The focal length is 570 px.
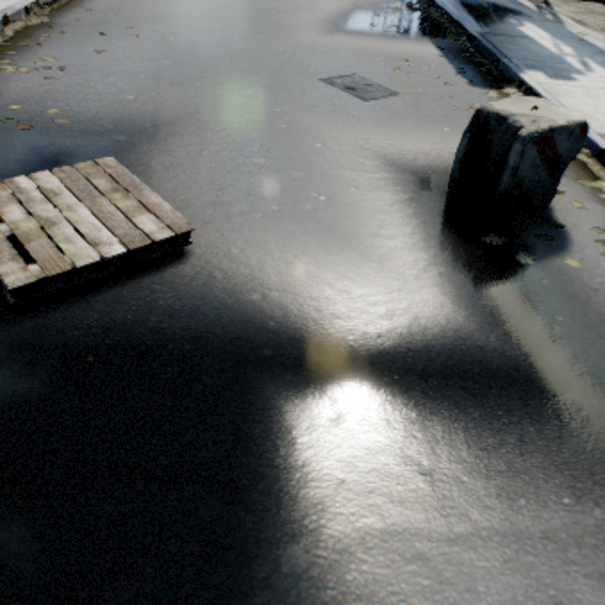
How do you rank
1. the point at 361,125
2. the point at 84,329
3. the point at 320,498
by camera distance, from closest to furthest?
the point at 320,498, the point at 84,329, the point at 361,125

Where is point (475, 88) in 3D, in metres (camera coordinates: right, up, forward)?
(2.53, 3.16, 8.10)

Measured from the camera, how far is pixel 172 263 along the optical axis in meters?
4.01

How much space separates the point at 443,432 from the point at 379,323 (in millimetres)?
864

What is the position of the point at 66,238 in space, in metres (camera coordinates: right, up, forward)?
(-1.60, 0.45, 3.81)

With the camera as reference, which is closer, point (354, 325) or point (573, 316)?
point (354, 325)

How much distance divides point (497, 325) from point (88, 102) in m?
4.88

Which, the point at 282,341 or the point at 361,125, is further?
the point at 361,125

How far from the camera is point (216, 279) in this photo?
3935 mm

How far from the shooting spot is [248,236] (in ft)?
14.4

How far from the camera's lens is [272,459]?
291cm

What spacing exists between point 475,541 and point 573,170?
476 centimetres

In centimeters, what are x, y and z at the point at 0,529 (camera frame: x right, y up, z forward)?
(-126, -93, 248)

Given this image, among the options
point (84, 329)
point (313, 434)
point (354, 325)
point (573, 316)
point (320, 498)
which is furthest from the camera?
point (573, 316)

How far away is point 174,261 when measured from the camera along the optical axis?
4028mm

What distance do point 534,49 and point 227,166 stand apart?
723 cm

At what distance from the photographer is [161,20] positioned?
9.16 metres

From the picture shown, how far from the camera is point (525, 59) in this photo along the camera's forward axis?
29.5 feet

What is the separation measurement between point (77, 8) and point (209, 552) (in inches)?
382

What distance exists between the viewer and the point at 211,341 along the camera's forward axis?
137 inches

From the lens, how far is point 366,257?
14.3 feet

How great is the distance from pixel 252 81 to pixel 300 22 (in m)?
3.79

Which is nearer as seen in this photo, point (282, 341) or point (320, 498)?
point (320, 498)
